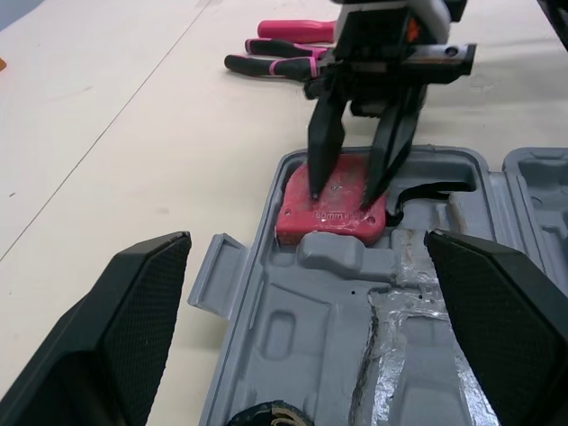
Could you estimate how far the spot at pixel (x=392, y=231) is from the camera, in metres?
around 0.190 metres
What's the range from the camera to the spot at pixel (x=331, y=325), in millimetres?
around 159 millimetres
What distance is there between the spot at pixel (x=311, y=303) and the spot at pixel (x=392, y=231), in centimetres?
around 6.0 centimetres
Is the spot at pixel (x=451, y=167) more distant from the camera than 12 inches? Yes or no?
no
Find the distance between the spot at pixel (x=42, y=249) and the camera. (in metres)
around 0.246 metres
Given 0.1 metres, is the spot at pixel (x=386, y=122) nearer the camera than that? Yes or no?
no
